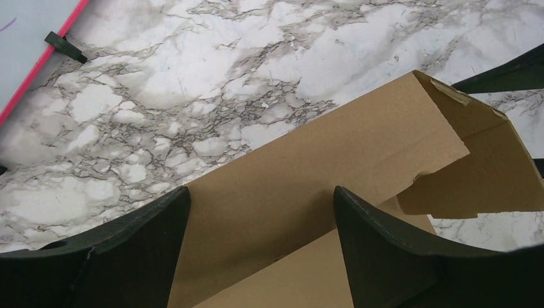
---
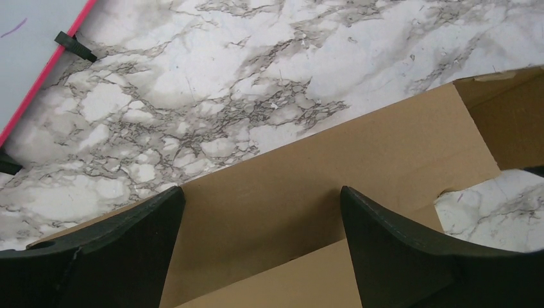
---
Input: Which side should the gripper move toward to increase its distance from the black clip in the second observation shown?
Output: right
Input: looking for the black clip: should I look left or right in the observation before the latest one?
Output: left
